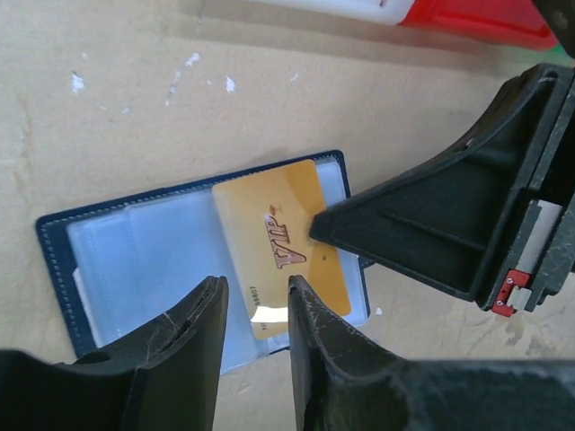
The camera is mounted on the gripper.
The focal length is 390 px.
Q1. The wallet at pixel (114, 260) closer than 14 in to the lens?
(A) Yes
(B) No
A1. (A) Yes

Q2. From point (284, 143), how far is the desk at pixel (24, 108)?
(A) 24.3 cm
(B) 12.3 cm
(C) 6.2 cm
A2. (B) 12.3 cm

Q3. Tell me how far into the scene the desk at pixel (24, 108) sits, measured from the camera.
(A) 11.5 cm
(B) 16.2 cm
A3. (B) 16.2 cm

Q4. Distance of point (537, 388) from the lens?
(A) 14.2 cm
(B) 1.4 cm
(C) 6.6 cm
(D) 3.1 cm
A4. (D) 3.1 cm

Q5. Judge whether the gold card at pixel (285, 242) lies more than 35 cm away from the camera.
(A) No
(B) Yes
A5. (A) No

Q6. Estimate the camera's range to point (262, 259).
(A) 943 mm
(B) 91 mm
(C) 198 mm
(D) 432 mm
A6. (C) 198 mm

